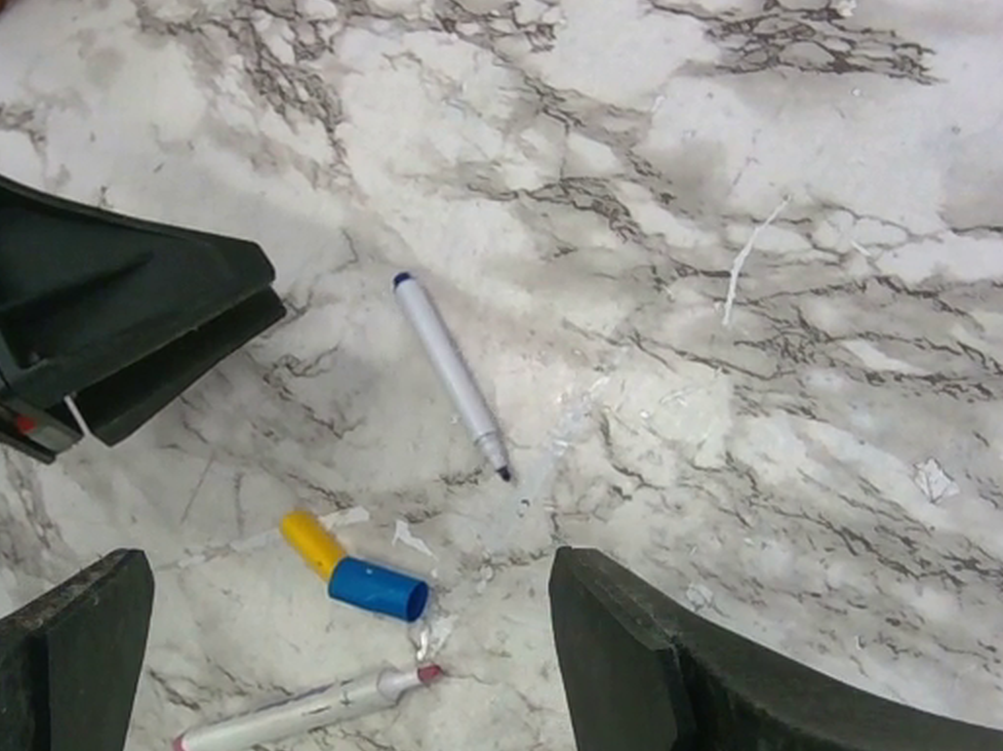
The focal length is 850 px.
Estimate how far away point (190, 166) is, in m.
0.381
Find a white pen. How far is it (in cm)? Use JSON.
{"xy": [416, 305], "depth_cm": 30.7}
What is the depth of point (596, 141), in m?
0.288
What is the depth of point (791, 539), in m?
0.237
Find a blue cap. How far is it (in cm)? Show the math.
Location: (363, 584)
Opposite edges: (333, 574), (424, 605)
Size in the image = sqrt((424 - 333)^2 + (605 - 574)^2) = 96 px
Physical size: about 3.3 cm
Depth = focal length * physical size / size in the image = 850 * 3.3 / 96 = 29.2 cm
